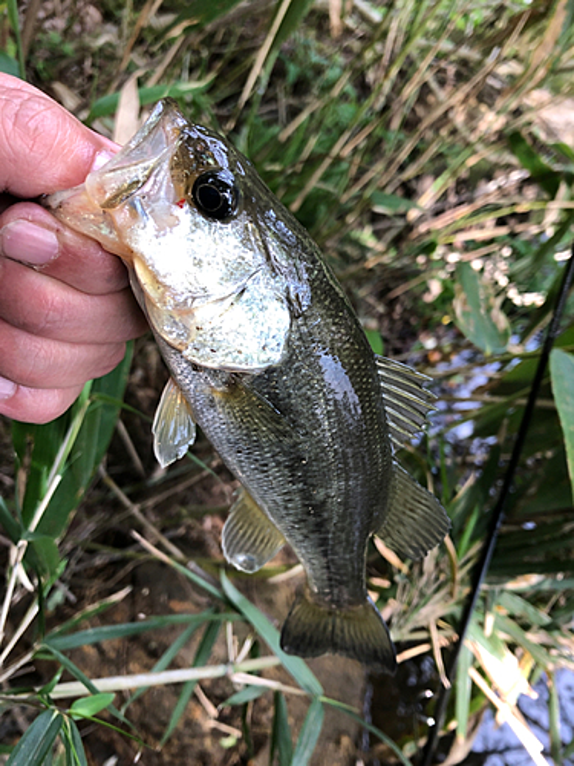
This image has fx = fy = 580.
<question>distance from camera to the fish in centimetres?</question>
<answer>16.9 cm.</answer>
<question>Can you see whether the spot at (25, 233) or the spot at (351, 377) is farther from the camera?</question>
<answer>The spot at (351, 377).</answer>
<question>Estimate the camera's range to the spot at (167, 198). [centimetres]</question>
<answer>14.6 cm, roughly.</answer>
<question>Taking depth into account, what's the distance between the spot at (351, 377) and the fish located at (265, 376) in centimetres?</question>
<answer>2.6 cm</answer>
